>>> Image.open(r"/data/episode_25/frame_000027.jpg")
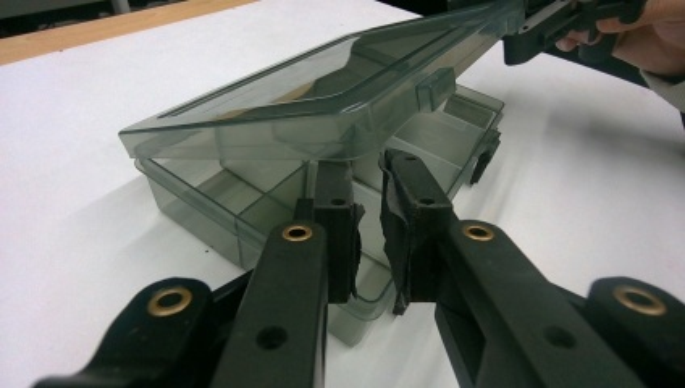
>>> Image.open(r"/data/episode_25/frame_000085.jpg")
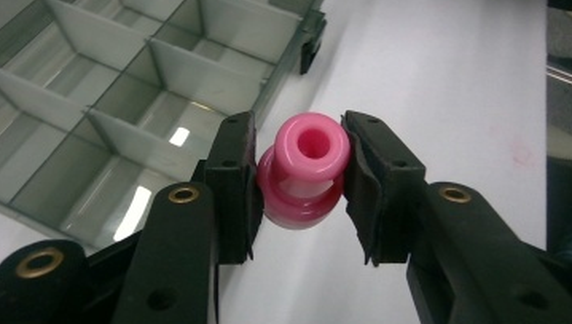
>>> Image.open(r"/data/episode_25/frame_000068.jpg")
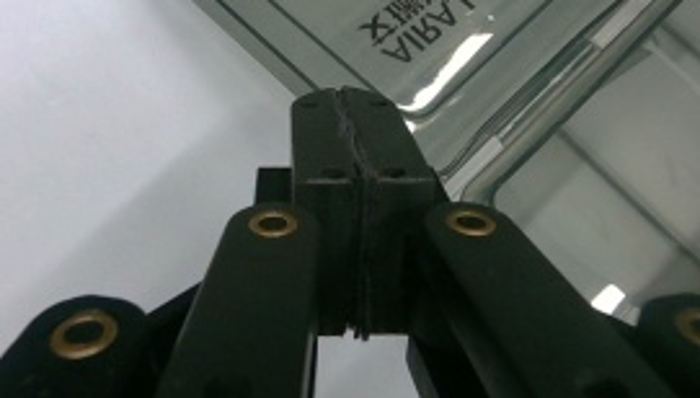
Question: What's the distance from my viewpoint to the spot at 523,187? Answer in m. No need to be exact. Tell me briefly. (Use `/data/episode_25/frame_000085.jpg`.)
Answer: It's roughly 0.21 m from the lens.

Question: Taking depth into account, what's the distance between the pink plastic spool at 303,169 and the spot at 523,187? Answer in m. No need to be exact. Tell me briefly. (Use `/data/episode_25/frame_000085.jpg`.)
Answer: My estimate is 0.18 m.

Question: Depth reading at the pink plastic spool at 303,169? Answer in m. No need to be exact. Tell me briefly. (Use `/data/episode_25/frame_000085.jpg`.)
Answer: 0.09 m from the camera.

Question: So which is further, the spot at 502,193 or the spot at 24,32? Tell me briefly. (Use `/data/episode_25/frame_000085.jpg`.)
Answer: The spot at 502,193 is farther.

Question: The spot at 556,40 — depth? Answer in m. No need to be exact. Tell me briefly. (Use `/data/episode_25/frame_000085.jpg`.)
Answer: Approximately 1.24 m.

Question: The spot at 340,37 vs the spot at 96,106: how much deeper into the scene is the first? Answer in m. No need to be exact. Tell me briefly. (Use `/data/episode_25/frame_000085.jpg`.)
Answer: 0.09 m behind.

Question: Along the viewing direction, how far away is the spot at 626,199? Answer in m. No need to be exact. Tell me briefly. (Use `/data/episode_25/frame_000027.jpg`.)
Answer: Its depth is about 0.26 m.

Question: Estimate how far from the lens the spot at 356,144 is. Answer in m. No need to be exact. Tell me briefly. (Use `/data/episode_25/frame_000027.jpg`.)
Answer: About 0.10 m from the camera.

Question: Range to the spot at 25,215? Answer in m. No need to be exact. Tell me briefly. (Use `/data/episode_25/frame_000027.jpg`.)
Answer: The camera is 0.17 m from the spot at 25,215.

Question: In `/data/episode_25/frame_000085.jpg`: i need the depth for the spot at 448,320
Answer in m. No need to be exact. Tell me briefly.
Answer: Somewhere near 0.07 m.

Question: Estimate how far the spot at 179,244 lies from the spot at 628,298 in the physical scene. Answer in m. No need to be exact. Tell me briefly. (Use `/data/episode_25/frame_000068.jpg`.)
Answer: Roughly 0.11 m in a straight line.

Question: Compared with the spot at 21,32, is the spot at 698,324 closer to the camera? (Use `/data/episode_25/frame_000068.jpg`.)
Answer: Yes.

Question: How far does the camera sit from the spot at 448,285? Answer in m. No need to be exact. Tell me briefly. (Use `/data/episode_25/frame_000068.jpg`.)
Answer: Approximately 0.07 m.

